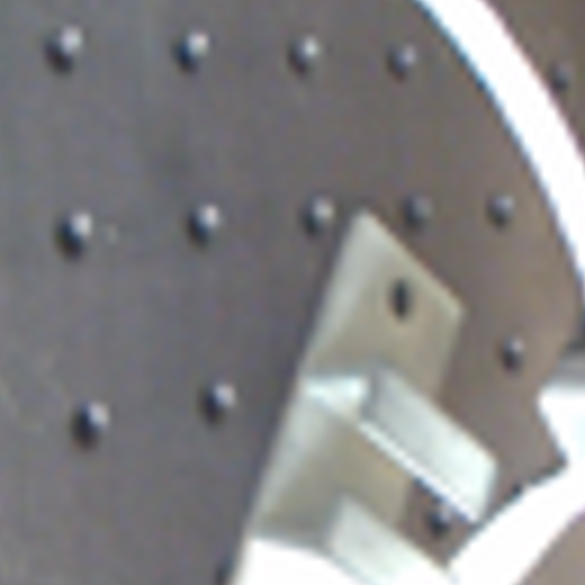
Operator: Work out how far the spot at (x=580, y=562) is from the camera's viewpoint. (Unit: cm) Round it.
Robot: approximately 22 centimeters
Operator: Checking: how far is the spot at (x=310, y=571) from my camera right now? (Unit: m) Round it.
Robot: approximately 0.16 meters
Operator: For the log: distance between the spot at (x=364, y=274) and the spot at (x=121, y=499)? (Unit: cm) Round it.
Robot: approximately 6 centimeters
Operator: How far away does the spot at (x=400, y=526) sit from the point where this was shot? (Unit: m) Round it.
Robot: approximately 0.19 meters
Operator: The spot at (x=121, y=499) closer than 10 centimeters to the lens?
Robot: no
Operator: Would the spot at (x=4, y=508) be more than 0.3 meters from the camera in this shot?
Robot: no
